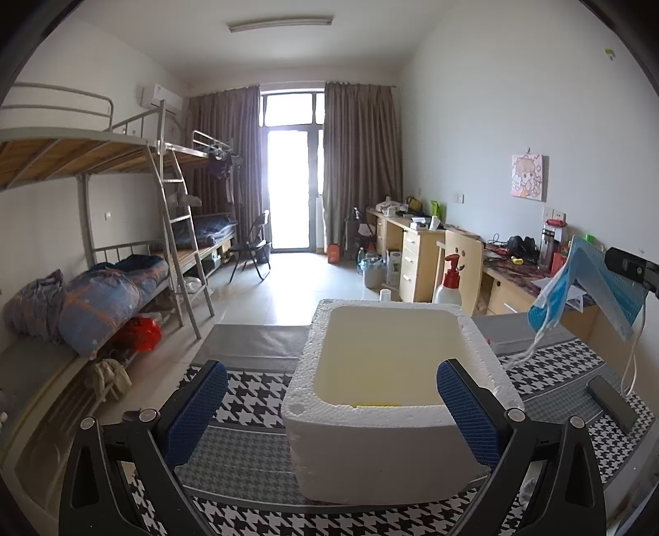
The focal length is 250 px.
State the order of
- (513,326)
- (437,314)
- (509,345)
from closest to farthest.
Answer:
(437,314) → (509,345) → (513,326)

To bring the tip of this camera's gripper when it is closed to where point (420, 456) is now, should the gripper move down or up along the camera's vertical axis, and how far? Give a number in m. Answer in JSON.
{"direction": "down", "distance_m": 0.085}

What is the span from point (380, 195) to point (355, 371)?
367.8 centimetres

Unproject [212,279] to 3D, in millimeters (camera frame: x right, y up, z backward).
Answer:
(-1456, 98, -2864)

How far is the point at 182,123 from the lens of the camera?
2.802m

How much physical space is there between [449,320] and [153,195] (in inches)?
140.60

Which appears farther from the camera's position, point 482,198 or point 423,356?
point 482,198

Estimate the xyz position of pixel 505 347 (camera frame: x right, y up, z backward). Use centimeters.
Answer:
(37.4, -13.0, -44.2)

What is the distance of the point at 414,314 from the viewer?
0.904ft

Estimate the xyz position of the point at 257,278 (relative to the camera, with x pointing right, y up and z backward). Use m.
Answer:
(-0.868, 0.099, -2.901)

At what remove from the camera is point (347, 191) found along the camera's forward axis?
3.529 m

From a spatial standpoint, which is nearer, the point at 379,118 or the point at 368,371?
the point at 368,371

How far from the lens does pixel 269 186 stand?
11.677ft

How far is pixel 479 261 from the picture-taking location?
3.325 feet

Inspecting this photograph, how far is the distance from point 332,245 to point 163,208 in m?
2.367

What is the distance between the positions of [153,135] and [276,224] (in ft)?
7.717

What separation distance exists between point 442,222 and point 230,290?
92.73 inches

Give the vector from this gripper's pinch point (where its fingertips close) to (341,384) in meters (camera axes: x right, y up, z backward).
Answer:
(0.013, -0.088, -0.174)

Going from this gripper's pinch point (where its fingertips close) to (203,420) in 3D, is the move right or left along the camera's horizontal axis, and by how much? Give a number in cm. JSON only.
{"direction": "left", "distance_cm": 4.8}

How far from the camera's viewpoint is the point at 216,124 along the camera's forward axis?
9.719 feet

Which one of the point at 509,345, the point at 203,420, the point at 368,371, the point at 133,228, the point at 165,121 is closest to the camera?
the point at 203,420

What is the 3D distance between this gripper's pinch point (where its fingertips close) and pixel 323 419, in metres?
0.046

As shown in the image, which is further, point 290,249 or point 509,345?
point 290,249

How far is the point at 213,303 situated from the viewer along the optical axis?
88.90 inches

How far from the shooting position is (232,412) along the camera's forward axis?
315 millimetres

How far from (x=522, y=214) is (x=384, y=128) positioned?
275.4 centimetres

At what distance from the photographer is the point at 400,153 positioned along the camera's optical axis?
10.993 feet
